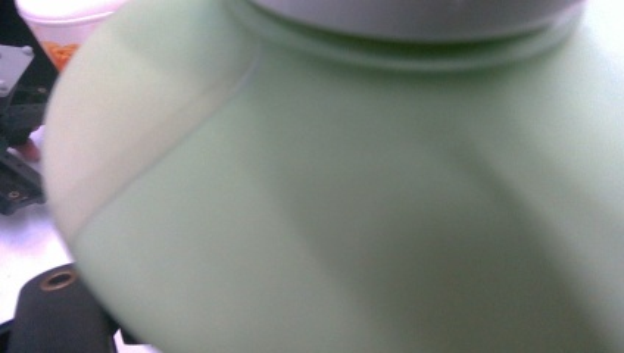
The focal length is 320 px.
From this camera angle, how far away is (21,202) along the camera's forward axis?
0.257 meters

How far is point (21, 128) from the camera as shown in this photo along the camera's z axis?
281mm
